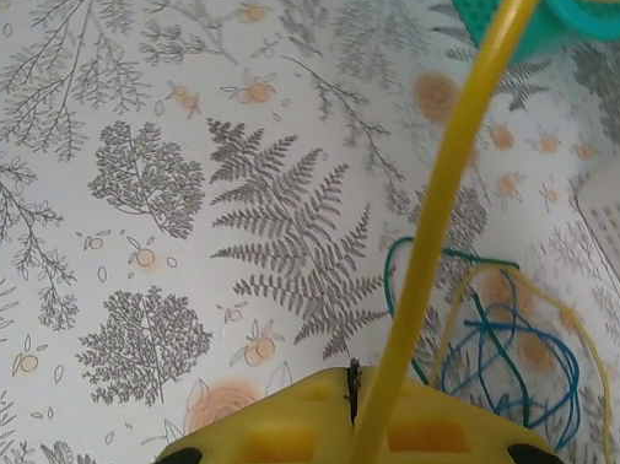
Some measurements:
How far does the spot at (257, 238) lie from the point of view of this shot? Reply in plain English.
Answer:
The spot at (257, 238) is at a depth of 28.3 cm.
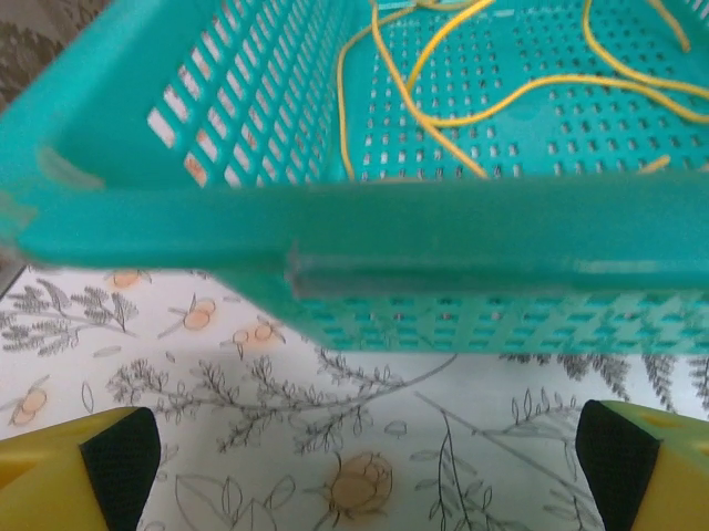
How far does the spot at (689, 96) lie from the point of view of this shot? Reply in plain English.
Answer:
The spot at (689, 96) is at a depth of 21.3 cm.
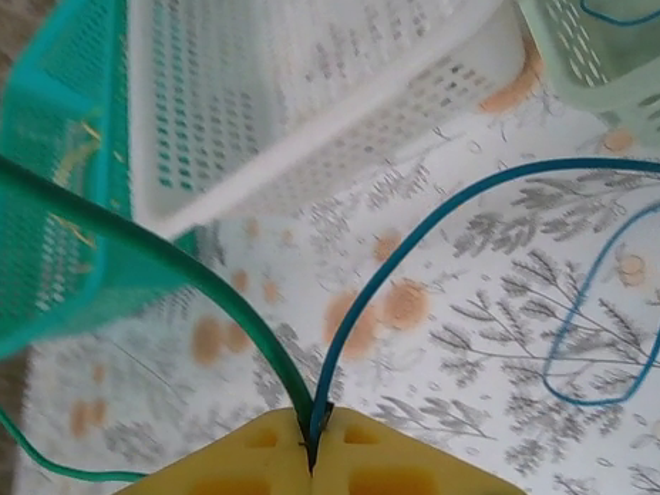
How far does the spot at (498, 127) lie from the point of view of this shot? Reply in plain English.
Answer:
The spot at (498, 127) is at a depth of 30.8 cm.
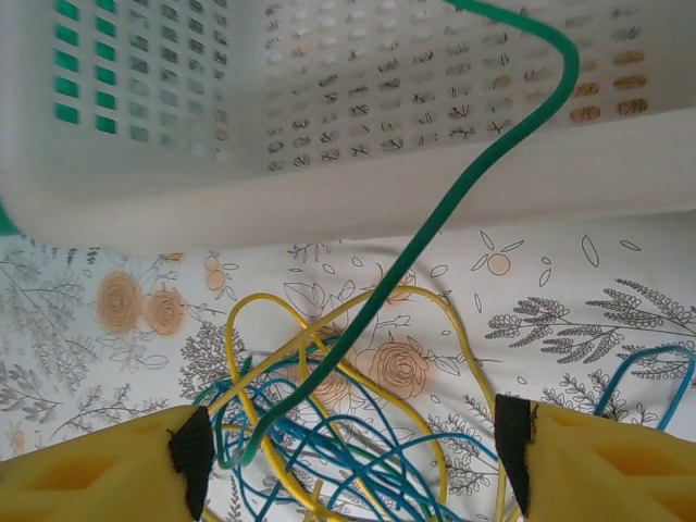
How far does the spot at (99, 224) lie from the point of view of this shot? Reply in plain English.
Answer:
The spot at (99, 224) is at a depth of 12.6 cm.
